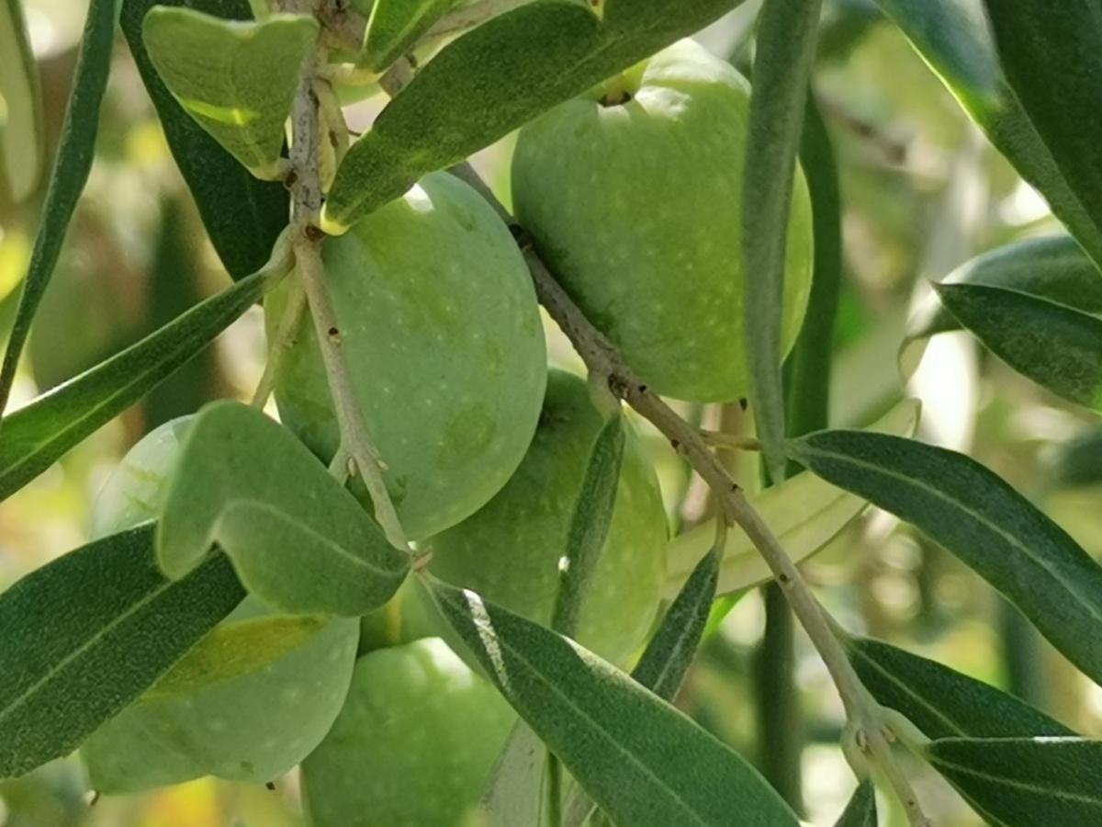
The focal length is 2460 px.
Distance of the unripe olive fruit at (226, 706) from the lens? 18.7 centimeters
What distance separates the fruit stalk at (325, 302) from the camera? 17.7 centimeters
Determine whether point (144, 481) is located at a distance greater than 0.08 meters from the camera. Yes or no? yes
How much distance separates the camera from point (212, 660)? 17.5 centimeters
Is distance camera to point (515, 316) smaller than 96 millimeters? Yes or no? no
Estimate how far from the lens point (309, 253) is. 17.9 centimeters
